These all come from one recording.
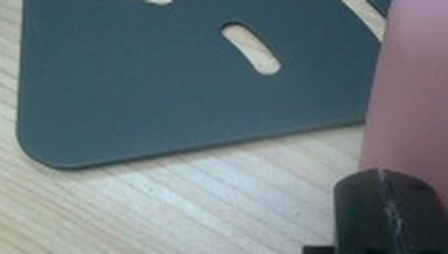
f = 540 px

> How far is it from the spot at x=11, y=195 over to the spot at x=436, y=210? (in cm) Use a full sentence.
The spot at x=436, y=210 lies at a distance from the spot at x=11, y=195 of about 10.9 cm.
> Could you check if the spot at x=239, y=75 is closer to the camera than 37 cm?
yes
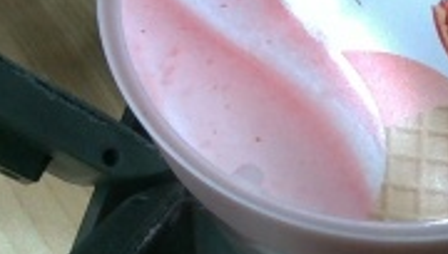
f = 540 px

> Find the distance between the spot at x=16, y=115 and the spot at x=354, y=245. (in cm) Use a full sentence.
Between the spot at x=16, y=115 and the spot at x=354, y=245, the distance is 5.4 cm.
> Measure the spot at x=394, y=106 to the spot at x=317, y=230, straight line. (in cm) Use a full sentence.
Going straight from the spot at x=394, y=106 to the spot at x=317, y=230 covers 2.2 cm.
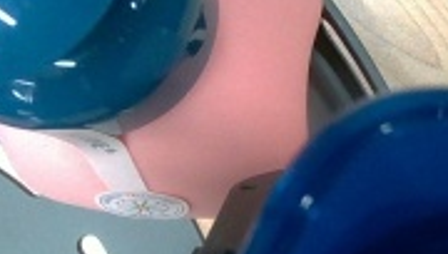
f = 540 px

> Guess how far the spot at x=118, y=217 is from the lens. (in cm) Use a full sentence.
From where the picture was taken, the spot at x=118, y=217 is about 19.7 cm away.
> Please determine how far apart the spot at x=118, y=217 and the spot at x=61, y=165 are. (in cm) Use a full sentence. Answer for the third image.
A string stretched from the spot at x=118, y=217 to the spot at x=61, y=165 would measure 9.9 cm.
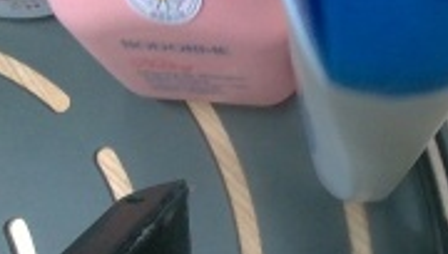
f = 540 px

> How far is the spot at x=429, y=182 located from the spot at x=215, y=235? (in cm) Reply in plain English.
Straight-line distance, the spot at x=429, y=182 to the spot at x=215, y=235: 8.0 cm.
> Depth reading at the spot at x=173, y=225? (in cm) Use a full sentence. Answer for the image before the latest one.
Measured from the camera, the spot at x=173, y=225 is 19.3 cm away.
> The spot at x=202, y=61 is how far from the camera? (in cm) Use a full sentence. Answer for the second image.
The spot at x=202, y=61 has a depth from the camera of 8.9 cm.
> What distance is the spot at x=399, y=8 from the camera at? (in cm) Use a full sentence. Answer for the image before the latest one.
The distance from the camera to the spot at x=399, y=8 is 19.2 cm.
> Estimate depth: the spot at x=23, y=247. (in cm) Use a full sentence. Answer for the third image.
In camera coordinates, the spot at x=23, y=247 has a depth of 20.0 cm.
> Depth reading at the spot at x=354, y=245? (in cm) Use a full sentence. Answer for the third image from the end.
The camera sees the spot at x=354, y=245 at a depth of 7.3 cm.
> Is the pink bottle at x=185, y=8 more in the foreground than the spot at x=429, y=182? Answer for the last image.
yes
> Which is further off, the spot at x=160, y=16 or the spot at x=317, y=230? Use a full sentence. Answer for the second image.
Between the spot at x=160, y=16 and the spot at x=317, y=230, the one lying at greater depth is the spot at x=160, y=16.
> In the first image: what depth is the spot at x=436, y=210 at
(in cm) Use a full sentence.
Seen from the camera, the spot at x=436, y=210 lies at a depth of 8.5 cm.
